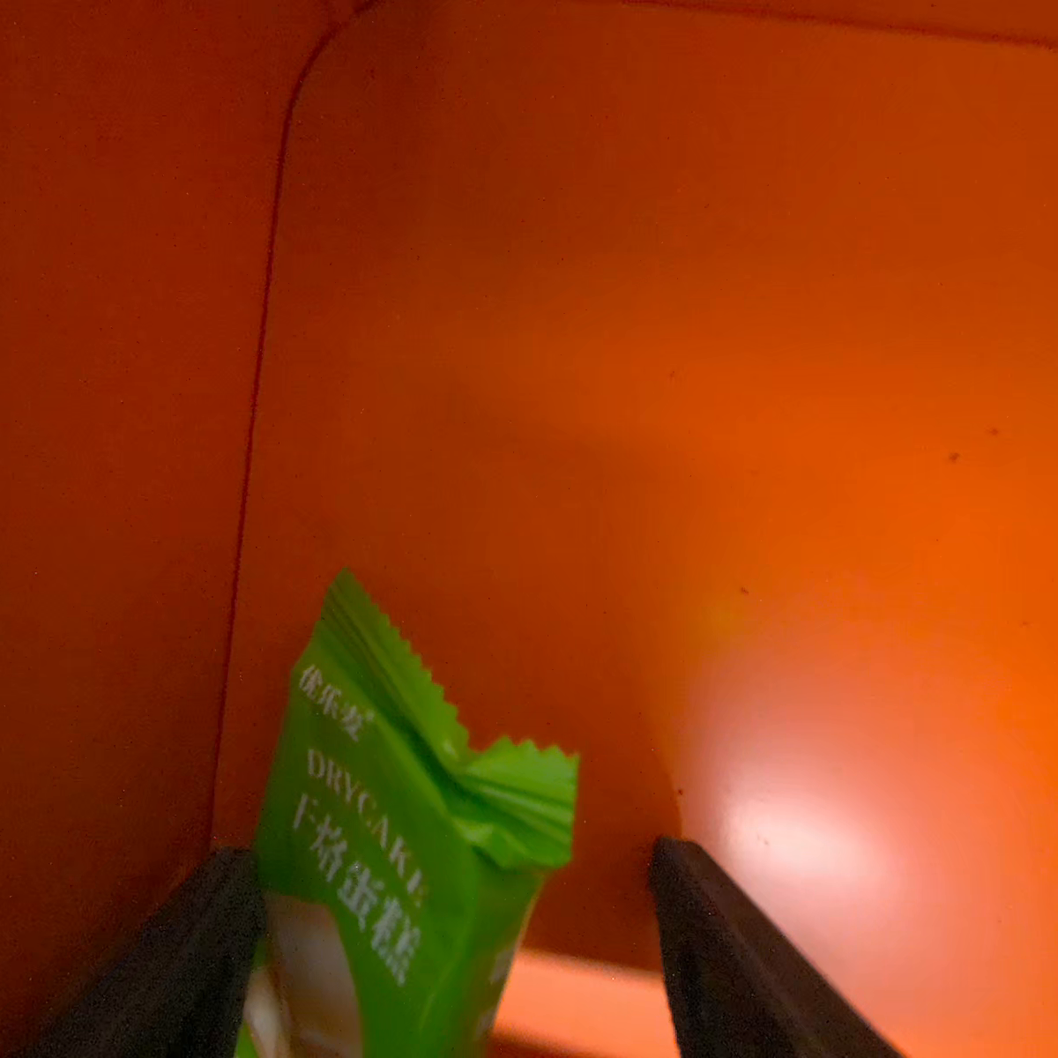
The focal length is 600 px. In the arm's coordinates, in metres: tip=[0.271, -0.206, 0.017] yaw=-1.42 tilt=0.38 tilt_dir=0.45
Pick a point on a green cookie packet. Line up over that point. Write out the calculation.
Green cookie packet: at (436, 875)
Going straight down, the gripper lands at: (445, 869)
Offset right in the image ≈ 0.001 m
Offset up in the image ≈ 0.012 m
Image right, in the arm's axes = (cos(yaw), sin(yaw)) = (cos(-1.42), sin(-1.42)) = (0.150, -0.989)
Image up, in the arm's axes = (-sin(yaw), cos(yaw)) = (0.989, 0.150)
Move = offset right × image right + offset up × image up = 0.001 × (0.150, -0.989) + 0.012 × (0.989, 0.150) = (0.012, 0.001) m
Goal = tip + move = (0.271, -0.206) + (0.012, 0.001) = (0.283, -0.205) m
Distance to move = √(0.012² + 0.001²) = 0.012 m
Already lined up (within 0.02 m)? 0.012 < 0.02, so yes
